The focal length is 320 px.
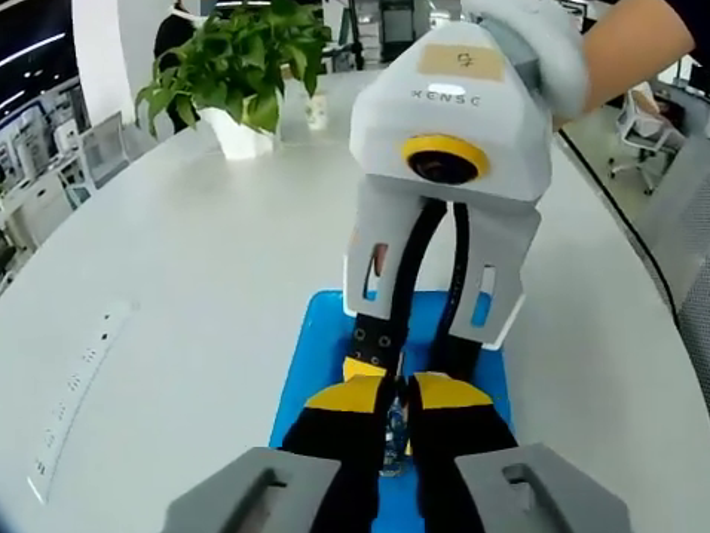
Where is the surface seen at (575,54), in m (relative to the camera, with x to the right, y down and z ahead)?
(0.065, -0.063, 0.060)

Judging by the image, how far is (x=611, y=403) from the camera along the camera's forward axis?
0.503ft

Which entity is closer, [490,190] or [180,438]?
[490,190]

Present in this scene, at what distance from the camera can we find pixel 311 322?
20.0cm

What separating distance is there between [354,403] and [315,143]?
1.935ft

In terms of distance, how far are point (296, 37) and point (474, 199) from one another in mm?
513

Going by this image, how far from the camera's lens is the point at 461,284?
0.428 feet

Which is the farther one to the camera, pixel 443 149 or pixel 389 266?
pixel 389 266

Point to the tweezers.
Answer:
[392,438]

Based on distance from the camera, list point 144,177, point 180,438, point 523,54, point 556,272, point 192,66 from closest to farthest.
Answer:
point 523,54
point 180,438
point 556,272
point 192,66
point 144,177

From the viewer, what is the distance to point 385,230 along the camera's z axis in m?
0.142

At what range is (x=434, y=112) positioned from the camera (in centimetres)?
7.5

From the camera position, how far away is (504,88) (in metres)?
0.067

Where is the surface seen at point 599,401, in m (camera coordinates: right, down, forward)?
(0.168, 0.104, 0.158)

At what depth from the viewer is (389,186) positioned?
0.137m

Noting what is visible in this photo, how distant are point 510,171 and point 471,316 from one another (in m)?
0.065

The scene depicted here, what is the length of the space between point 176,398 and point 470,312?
24.1cm

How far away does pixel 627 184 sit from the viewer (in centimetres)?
170.5
